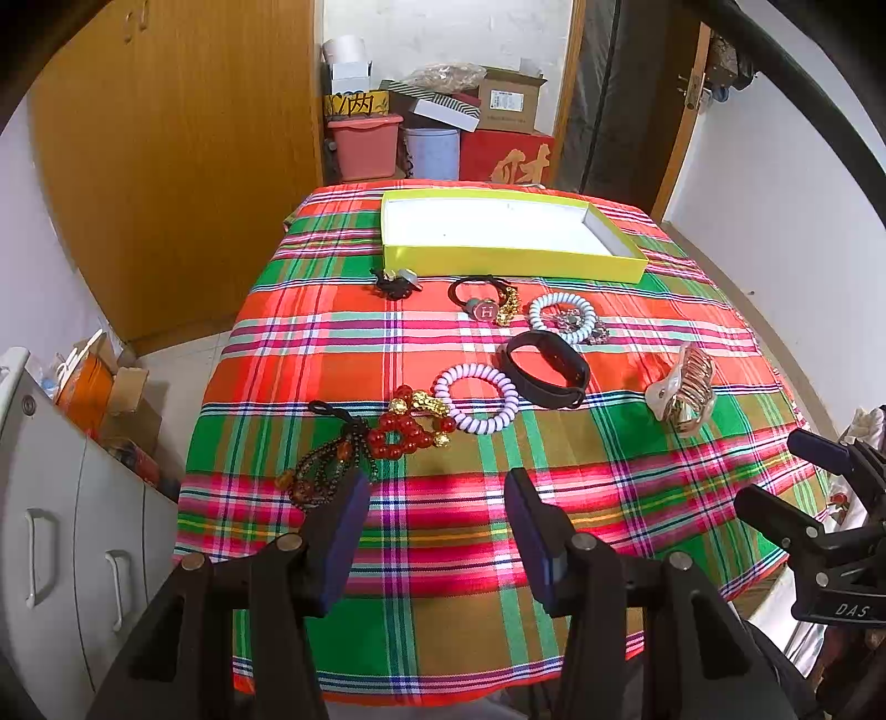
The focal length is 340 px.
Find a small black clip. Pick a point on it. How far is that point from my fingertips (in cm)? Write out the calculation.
Where the fingertips would meet: pixel (438, 475), depth ≈ 13.1 cm
Small black clip: pixel (395, 283), depth ≈ 26.5 cm
Ahead = object depth − fingertip depth = 26.5 − 13.1 = 13.4 cm
Right of the fingertips ≈ -3.5 cm
Down from the fingertips ≈ -11.8 cm
Total distance = √(ahead² + right² + down²) = √(13.4² + (-3.5)² + (-11.8)²) = 18.2 cm
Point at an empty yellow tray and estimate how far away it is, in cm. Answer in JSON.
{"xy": [499, 266], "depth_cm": 29.5}
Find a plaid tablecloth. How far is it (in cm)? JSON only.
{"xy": [582, 471], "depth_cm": 19.0}
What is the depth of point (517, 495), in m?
0.103
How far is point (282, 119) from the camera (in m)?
0.509
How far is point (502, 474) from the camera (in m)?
0.188
